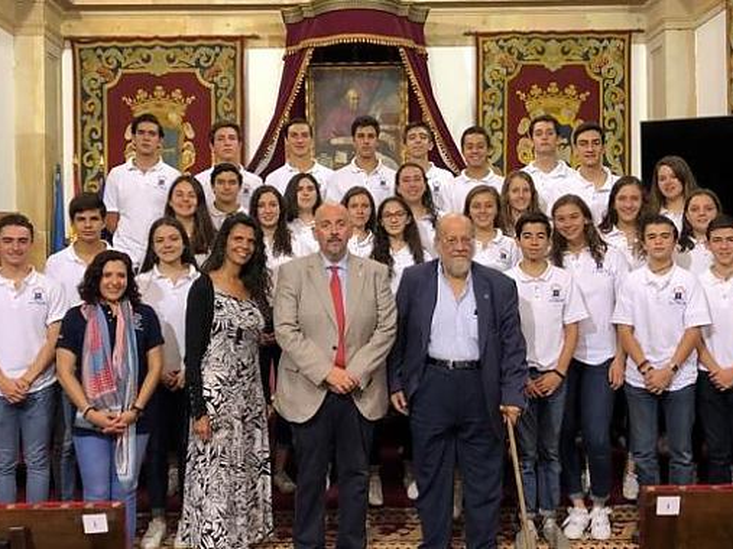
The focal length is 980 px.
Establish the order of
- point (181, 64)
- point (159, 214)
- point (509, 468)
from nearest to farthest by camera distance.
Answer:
point (509, 468) < point (159, 214) < point (181, 64)

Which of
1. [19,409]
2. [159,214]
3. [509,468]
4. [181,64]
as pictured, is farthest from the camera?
[181,64]

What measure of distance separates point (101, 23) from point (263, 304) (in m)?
6.28

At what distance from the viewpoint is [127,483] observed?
3.89 meters

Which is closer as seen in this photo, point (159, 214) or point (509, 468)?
point (509, 468)

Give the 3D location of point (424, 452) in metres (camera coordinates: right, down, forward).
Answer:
(0.24, 0.73, 4.03)

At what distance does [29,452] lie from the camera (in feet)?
13.0

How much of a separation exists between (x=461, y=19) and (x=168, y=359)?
6319mm

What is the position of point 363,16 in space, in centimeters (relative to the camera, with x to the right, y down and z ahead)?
(-3, -226, 855)

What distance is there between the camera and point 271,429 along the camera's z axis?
4.95m

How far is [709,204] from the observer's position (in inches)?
181

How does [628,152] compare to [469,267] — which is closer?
[469,267]

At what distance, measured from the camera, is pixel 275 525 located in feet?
15.2

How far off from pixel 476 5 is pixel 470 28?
23 centimetres

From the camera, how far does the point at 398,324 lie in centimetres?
409

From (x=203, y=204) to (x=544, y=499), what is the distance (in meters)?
2.19

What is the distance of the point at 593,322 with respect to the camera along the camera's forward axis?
4.40 m

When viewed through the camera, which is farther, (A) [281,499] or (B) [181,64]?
(B) [181,64]

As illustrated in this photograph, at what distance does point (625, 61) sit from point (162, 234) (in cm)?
657

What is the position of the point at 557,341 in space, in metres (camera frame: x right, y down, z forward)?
(0.84, 0.30, 4.30)

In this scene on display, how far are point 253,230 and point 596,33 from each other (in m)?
6.49

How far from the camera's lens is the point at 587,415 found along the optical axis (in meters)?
4.35

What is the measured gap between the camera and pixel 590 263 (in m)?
4.48
